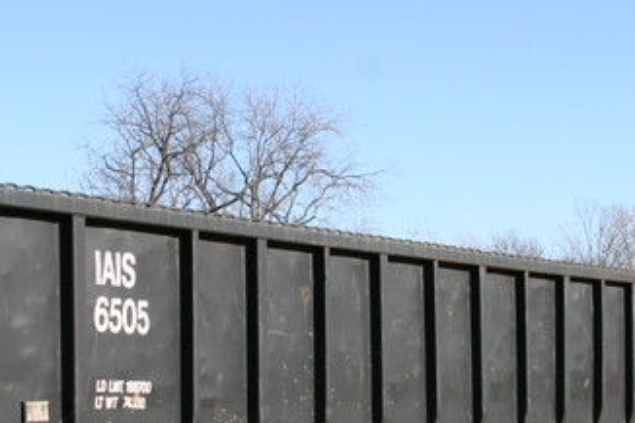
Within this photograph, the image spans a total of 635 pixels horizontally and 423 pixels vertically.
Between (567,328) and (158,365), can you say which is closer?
(158,365)

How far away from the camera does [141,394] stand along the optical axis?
438 inches

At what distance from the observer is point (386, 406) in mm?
13755

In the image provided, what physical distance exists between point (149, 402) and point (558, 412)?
7.32 meters

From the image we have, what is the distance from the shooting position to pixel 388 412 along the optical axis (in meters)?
13.8

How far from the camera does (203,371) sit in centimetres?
1167

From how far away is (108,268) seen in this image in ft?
36.0

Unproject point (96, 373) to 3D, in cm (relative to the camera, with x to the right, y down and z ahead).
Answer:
(-181, 132, 1073)

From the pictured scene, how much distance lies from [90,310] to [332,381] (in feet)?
10.6

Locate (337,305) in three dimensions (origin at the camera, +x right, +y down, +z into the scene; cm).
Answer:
(21, 95, 1333)

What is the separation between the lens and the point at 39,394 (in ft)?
33.9

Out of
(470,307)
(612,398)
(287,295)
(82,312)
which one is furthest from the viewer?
(612,398)

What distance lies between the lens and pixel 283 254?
1276 centimetres

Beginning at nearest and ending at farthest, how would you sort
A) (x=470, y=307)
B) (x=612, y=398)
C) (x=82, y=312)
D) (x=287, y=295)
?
(x=82, y=312) → (x=287, y=295) → (x=470, y=307) → (x=612, y=398)

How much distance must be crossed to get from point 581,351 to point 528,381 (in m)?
1.62

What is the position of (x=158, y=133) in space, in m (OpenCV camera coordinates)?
(-5.80, -2.82, 48.62)

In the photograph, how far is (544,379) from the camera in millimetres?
16545

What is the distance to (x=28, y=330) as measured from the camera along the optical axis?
10.3m

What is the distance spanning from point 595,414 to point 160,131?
3294 cm

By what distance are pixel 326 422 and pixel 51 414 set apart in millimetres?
3450

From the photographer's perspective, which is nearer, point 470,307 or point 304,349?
point 304,349

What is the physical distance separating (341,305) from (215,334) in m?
1.91
